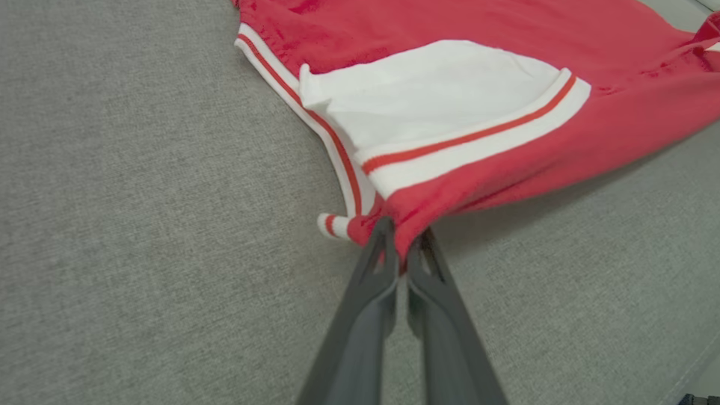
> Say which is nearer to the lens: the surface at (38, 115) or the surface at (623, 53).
the surface at (38, 115)
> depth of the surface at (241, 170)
approximately 0.173 metres
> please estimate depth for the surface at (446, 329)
approximately 0.071 metres
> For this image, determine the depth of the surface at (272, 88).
approximately 0.203 metres
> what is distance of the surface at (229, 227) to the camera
approximately 0.159 metres
